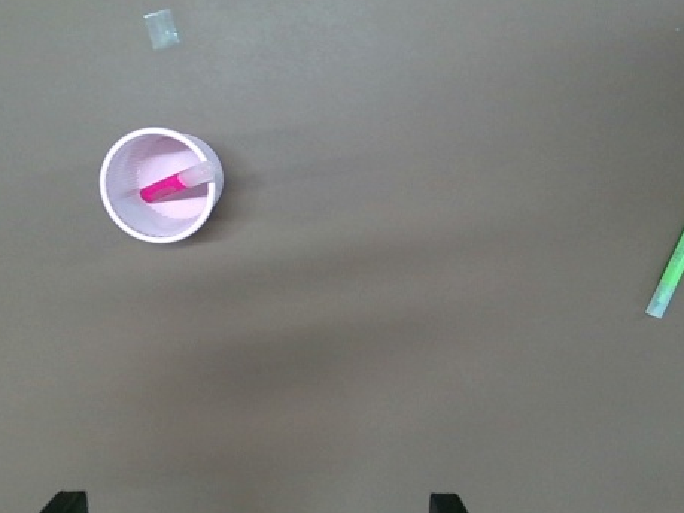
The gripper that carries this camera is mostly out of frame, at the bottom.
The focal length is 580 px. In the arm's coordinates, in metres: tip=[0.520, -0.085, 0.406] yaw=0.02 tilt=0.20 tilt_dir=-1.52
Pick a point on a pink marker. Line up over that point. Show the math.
Pink marker: pixel (195, 175)
Where the gripper would land: (283, 229)
Gap right in the image ≈ -0.065 m
Gap up in the image ≈ 0.063 m
Image right, in the arm's axes = (cos(yaw), sin(yaw)) = (cos(0.02), sin(0.02)) = (1.000, 0.020)
Image up, in the arm's axes = (-sin(yaw), cos(yaw)) = (-0.020, 1.000)
Move = gap right × image right + gap up × image up = -0.065 × (1.000, 0.020) + 0.063 × (-0.020, 1.000) = (-0.066, 0.062) m
New position = tip + move = (0.520, -0.085) + (-0.066, 0.062) = (0.454, -0.023) m
Distance to move = √((-0.066)² + 0.062²) = 0.091 m
Already lined up (within 0.02 m)? 0.091 ≥ 0.02, so no
